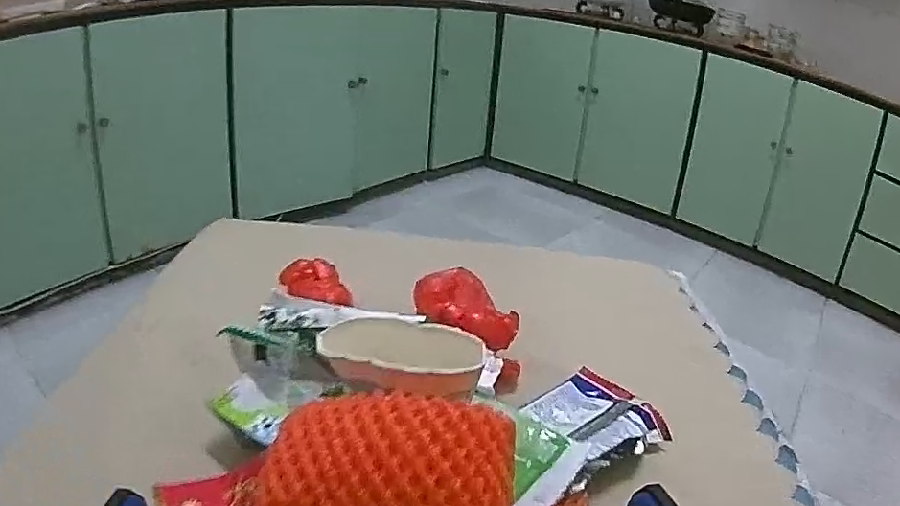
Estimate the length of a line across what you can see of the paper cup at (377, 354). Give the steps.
Actual size ~ 8.4 cm
Endpoints: (317, 349), (482, 363)
Size in the image = sqrt((482 - 317)**2 + (363 - 349)**2) = 166 px
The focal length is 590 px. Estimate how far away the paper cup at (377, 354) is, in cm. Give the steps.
Distance from the camera = focal length * actual size / size in the image = 590 * 8.4 / 166 = 29.9 cm
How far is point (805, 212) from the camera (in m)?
1.679
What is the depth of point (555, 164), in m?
2.374
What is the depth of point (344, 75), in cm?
181.6
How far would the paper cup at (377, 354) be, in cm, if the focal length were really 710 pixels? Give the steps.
Distance from the camera = focal length * actual size / size in the image = 710 * 8.4 / 166 = 35.9 cm
